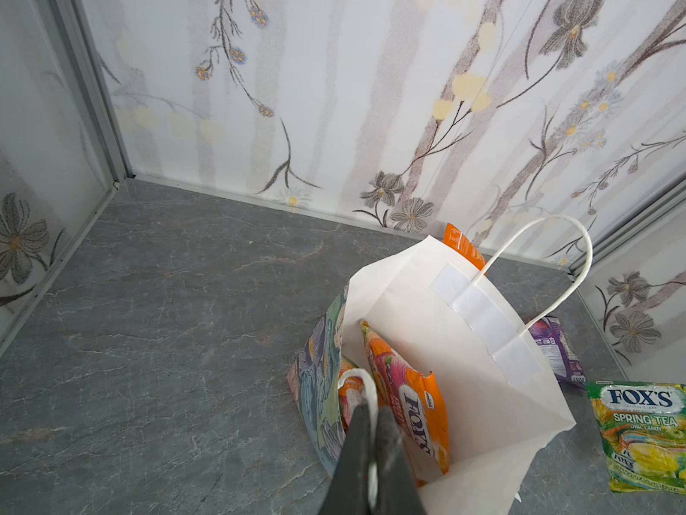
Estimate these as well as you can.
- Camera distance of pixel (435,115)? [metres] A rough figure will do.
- 0.51 m.
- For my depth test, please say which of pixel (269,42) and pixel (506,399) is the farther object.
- Pixel (269,42).
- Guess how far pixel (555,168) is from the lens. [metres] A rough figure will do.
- 0.58 m.
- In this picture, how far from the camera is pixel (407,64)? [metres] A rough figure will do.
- 0.45 m.
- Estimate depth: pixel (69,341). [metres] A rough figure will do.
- 0.39 m.
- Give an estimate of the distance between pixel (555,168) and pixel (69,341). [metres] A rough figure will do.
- 0.86 m.
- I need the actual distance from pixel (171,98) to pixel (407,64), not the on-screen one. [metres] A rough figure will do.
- 0.38 m.
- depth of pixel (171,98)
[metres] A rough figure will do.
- 0.49 m.
